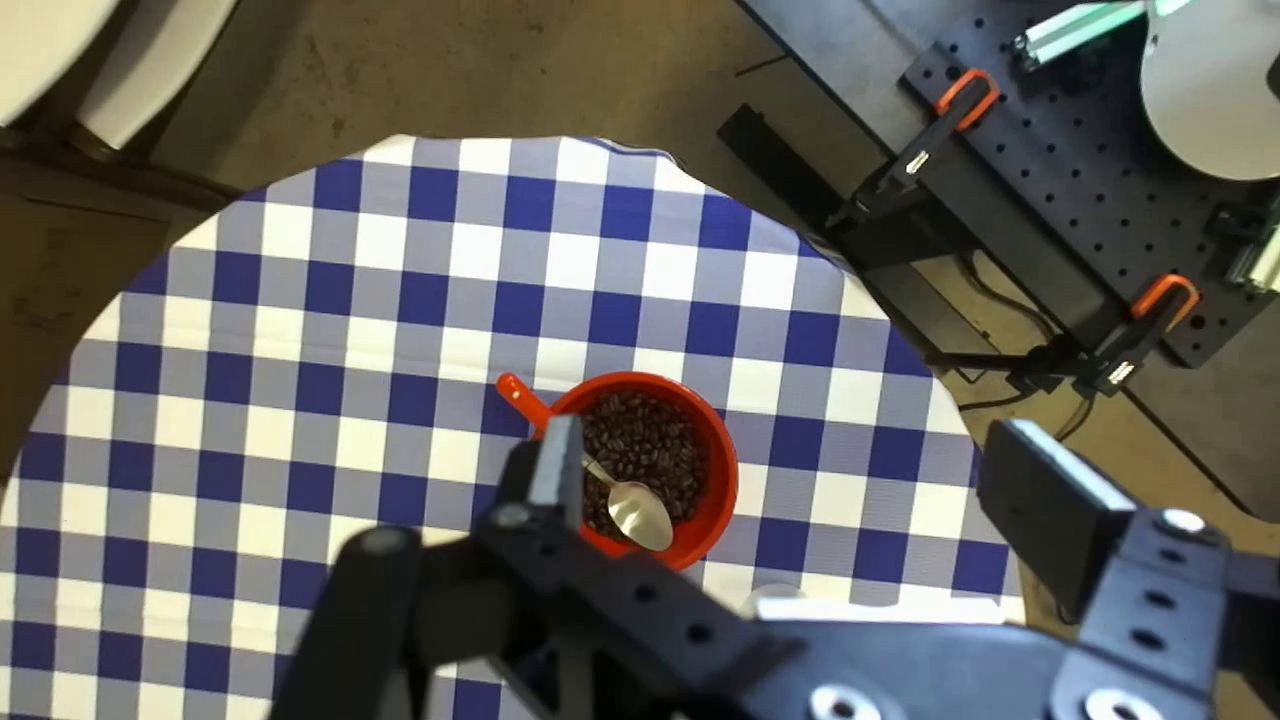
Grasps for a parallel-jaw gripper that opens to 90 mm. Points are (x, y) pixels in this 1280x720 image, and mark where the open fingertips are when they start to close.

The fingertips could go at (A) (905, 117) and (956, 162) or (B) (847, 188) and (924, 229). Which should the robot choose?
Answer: A

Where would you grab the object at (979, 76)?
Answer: [[919, 114], [951, 158]]

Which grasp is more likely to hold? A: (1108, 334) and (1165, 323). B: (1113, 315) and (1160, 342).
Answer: B

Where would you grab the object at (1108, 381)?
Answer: [[1090, 311], [1173, 358]]

